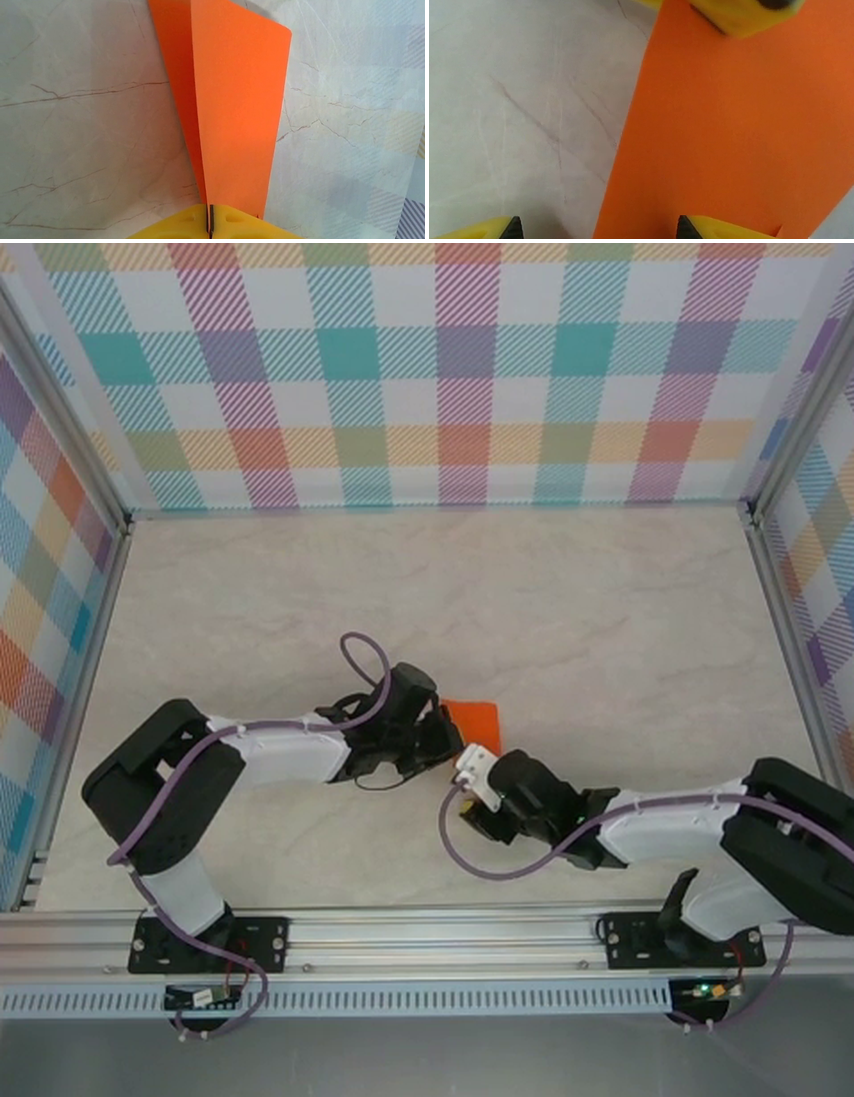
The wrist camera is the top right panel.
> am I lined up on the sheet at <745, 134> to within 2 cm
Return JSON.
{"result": false}
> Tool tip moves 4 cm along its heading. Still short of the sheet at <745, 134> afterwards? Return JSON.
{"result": false}
